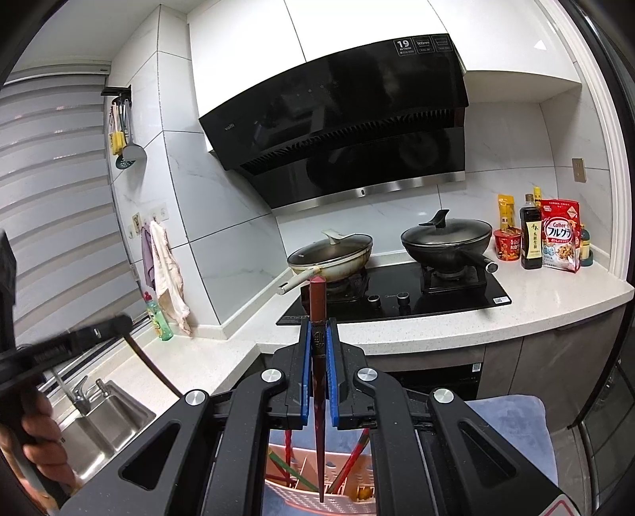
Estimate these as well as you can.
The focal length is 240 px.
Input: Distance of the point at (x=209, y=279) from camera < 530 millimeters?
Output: No.
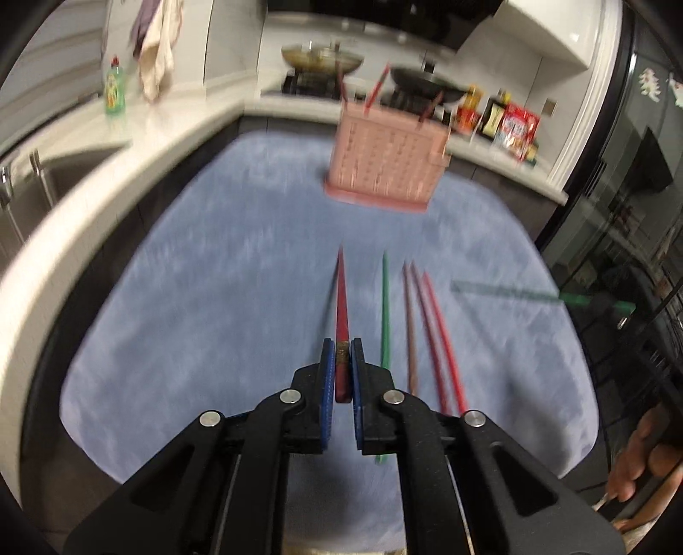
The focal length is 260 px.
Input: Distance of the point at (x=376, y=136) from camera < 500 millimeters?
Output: Yes.
